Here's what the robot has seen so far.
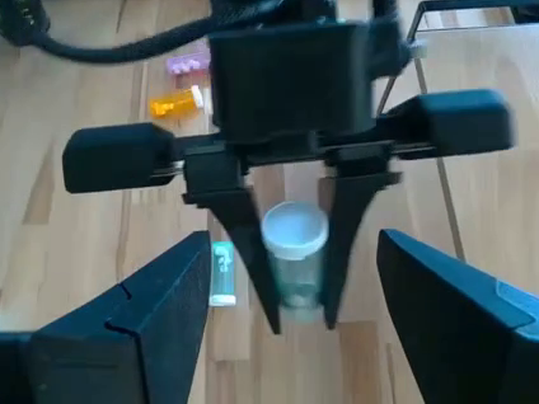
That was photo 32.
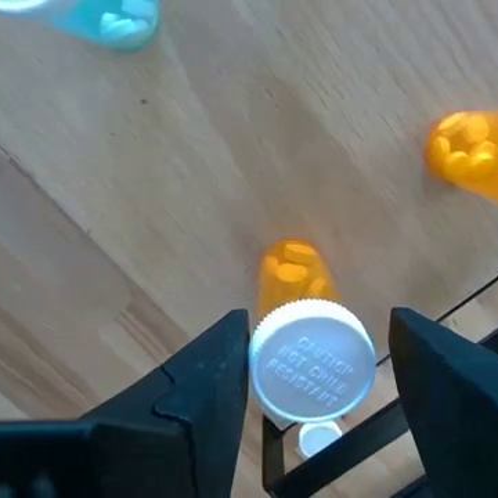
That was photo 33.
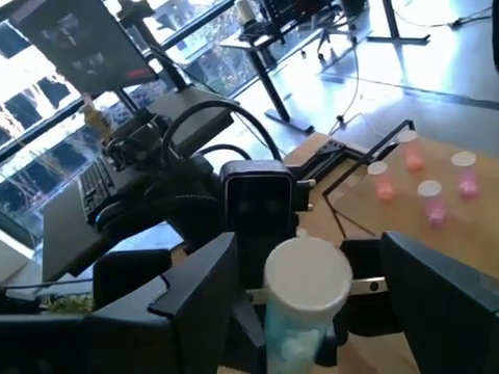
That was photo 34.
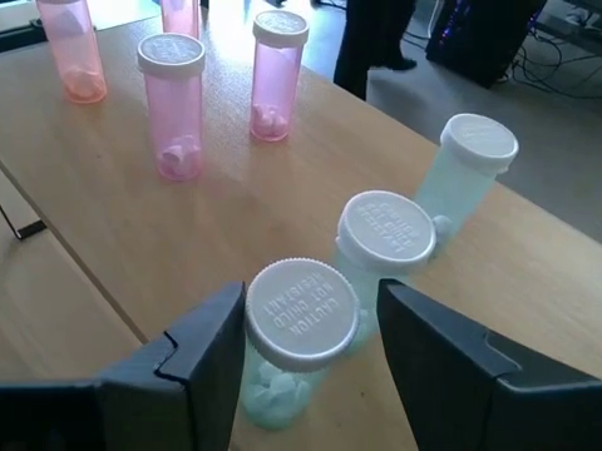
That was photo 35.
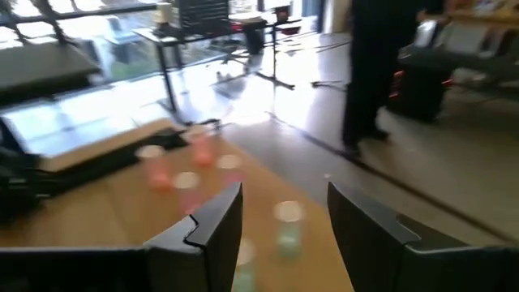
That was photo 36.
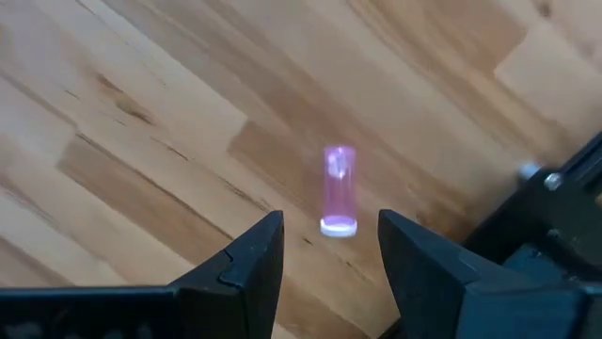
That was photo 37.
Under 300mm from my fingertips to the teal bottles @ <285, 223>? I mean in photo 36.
Yes.
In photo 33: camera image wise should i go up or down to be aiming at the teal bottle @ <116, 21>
Up.
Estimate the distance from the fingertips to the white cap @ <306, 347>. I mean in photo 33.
Around 21mm.
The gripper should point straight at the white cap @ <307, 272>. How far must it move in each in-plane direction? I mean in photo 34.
Left by 3mm; down by 1mm.
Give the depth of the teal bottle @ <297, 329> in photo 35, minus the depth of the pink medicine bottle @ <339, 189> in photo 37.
-151mm.
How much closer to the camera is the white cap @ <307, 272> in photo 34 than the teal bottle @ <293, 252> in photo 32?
85mm.
